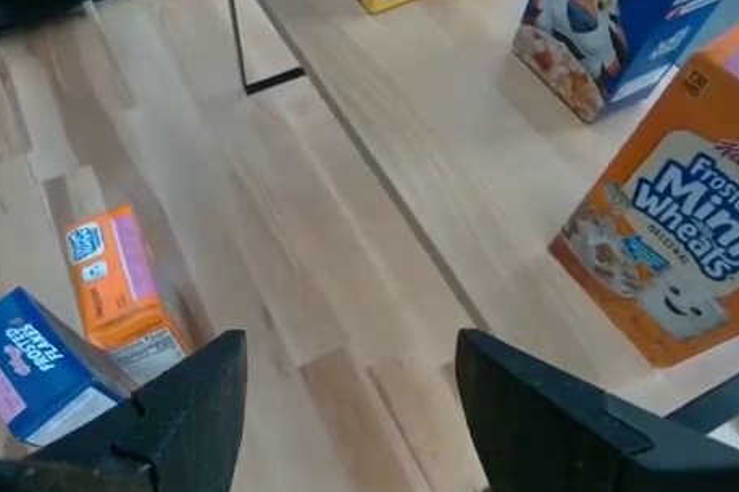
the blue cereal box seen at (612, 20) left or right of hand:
right
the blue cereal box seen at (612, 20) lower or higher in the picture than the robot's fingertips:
higher
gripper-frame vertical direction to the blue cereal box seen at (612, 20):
up
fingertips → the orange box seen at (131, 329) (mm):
189
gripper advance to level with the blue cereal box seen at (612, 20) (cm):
17.7
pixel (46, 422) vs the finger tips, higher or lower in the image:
lower
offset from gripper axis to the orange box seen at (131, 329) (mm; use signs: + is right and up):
-102, -72
